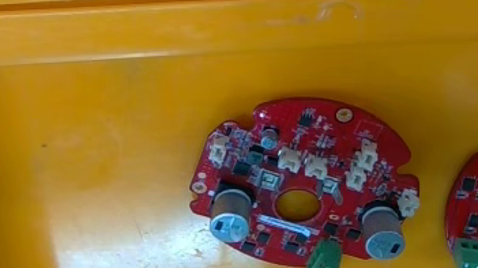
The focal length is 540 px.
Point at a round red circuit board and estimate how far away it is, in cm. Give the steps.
Position in the image: (323, 148)
Edge pixels: (192, 182), (417, 182)
Apparent size = 417 - 192 = 225 px
True size ~ 9.4 cm
Distance from the camera = focal length * true size / apparent size = 540 * 9.4 / 225 = 22.6 cm
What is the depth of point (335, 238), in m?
0.235
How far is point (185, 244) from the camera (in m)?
0.243
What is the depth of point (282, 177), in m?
0.221
